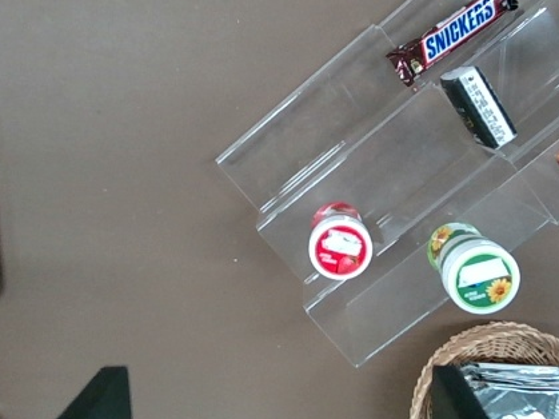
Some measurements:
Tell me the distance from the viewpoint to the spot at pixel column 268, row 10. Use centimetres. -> 56.0 cm
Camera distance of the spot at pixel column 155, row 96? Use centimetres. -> 59.0 cm
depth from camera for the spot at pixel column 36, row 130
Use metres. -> 0.608 m
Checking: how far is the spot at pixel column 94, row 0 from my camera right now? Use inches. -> 22.4 in
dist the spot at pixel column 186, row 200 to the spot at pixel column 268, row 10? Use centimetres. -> 23.1 cm
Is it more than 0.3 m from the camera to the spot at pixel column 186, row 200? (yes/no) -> yes
